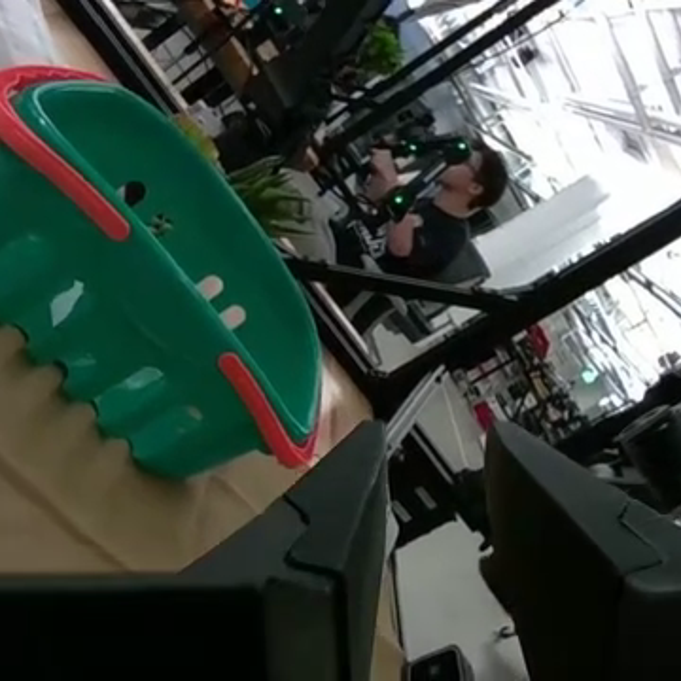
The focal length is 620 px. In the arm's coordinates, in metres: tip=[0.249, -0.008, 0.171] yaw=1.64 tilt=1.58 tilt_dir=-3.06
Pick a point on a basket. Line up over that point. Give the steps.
Basket: at (97, 227)
Spot straight below the gripper: left of the picture
Offset right in the picture ≈ -0.088 m, after correcting for the viewing angle (in raw pixels, the point is right of the landing spot)
Offset up in the picture ≈ 0.163 m
Picture right, in the arm's axes = (cos(yaw), sin(yaw)) = (cos(1.64), sin(1.64)) = (-0.069, 0.998)
Picture up, in the arm's axes = (-sin(yaw), cos(yaw)) = (-0.998, -0.069)
Move = offset right · picture right + offset up · picture up = -0.088 · (-0.069, 0.998) + 0.163 · (-0.998, -0.069) = (-0.157, -0.099) m
New position = tip + move = (0.249, -0.008) + (-0.157, -0.099) = (0.092, -0.107) m
Distance to move = √((-0.157)² + (-0.099)²) = 0.186 m
Lined up before moving (within 0.02 m)? 0.186 ≥ 0.02, so no
